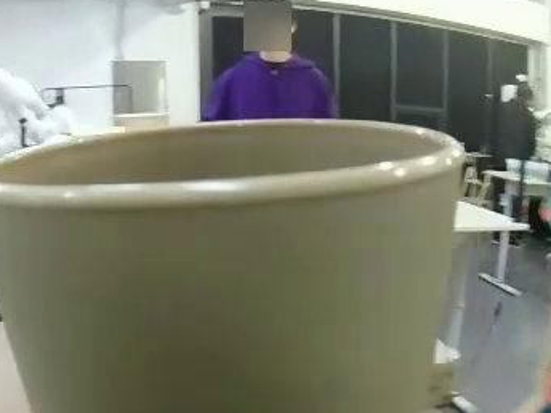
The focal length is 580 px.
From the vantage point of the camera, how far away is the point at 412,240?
0.066 metres

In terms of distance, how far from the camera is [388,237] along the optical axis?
63 millimetres

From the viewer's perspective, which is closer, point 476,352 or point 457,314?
point 457,314

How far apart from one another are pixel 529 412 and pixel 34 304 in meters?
0.883

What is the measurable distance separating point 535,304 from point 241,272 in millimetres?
4371

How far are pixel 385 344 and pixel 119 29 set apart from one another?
6.261 m

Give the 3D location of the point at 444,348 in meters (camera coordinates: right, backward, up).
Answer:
(0.795, -2.521, -0.631)

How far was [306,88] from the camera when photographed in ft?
8.025

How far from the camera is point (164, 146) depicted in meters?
0.119

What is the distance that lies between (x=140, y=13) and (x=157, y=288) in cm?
631.0

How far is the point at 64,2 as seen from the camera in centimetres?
552.9

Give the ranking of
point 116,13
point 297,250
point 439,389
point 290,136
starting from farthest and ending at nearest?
point 116,13 → point 439,389 → point 290,136 → point 297,250

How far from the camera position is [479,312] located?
12.214 feet

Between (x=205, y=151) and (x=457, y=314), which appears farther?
(x=457, y=314)

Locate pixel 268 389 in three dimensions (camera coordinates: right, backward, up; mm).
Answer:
(-1, -63, -21)

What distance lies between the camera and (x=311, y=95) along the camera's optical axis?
2.455 metres

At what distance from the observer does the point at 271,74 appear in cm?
240.6

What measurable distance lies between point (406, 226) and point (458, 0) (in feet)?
23.871

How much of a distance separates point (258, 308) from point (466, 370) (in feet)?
10.171

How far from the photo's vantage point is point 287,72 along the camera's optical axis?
95.24 inches

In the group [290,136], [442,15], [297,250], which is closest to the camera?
[297,250]

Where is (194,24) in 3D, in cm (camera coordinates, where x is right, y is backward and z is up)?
(-83.8, -606.9, 202.0)

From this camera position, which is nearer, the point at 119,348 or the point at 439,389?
the point at 119,348
